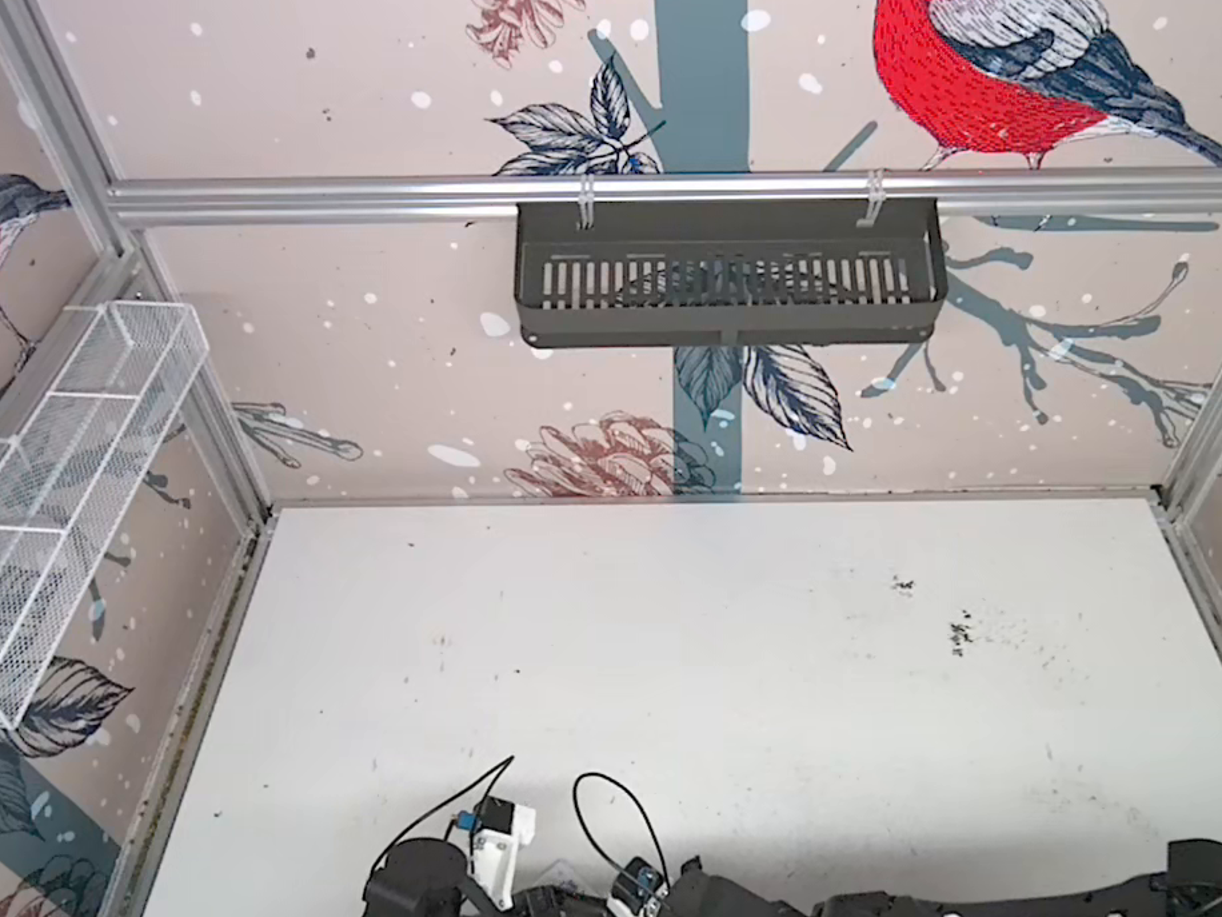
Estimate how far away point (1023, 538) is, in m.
1.214
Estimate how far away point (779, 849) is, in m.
0.942
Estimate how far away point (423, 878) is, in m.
0.662
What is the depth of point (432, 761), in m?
1.012
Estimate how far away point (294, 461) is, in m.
1.262
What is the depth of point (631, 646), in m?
1.107
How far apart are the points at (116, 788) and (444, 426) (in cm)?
54.5
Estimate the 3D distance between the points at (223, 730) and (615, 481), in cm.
55.7
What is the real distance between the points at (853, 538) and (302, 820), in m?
0.717
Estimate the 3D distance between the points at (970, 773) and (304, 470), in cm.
89.7
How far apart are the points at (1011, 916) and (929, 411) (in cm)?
78.4
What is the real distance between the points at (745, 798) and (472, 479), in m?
0.576
